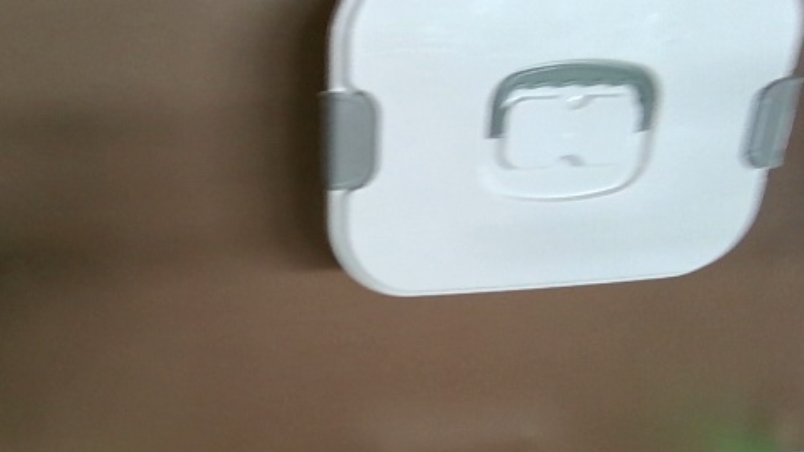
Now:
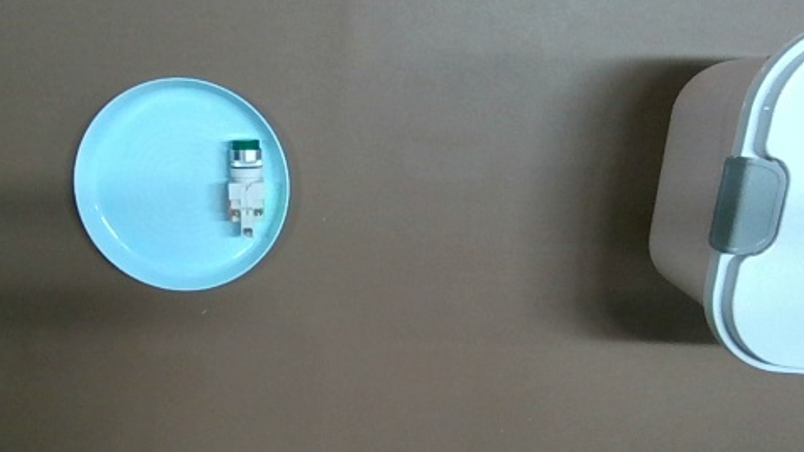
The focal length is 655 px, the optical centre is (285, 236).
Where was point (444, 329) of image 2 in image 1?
[146, 277]
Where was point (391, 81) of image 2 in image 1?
[37, 26]
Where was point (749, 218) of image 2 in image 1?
[348, 152]
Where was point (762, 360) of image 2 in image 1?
[392, 287]
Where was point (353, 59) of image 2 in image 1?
out of view
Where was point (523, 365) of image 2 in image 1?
[233, 303]
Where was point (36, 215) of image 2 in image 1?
out of view
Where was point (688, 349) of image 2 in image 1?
hidden
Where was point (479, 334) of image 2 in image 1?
[183, 278]
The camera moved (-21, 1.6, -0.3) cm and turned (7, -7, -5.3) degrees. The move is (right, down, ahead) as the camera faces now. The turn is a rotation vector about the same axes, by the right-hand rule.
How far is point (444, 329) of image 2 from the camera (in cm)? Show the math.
Match in image 1: (146, 277)
Lens distortion: small
Corrected for the turn = (146, 277) rotated by (-7, 7, 5.3) degrees = (220, 347)
Disparity in x = 220 - 444 = -224 px
Pixels from centre = 220 - 285 = -65 px
Depth = (focal length × move right - pixels from centre × move ahead) / disparity = (655 × (-21) - (-65) × (-0.3)) / (-224) = (-13755 - 19.5) / (-224) = -13774.5 / (-224) = 61.5 cm
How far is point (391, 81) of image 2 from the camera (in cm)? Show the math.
Match in image 1: (37, 26)
Lens distortion: small
Corrected for the turn = (37, 26) rotated by (-7, 7, 5.3) degrees = (146, 100)
Disparity in x = 146 - 391 = -245 px
Pixels from centre = 146 - 285 = -139 px
Depth = (focal length × move right - pixels from centre × move ahead) / disparity = (655 × (-21) - (-139) × (-0.3)) / (-245) = (-13755 - 41.7) / (-245) = -13796.7 / (-245) = 56.3 cm
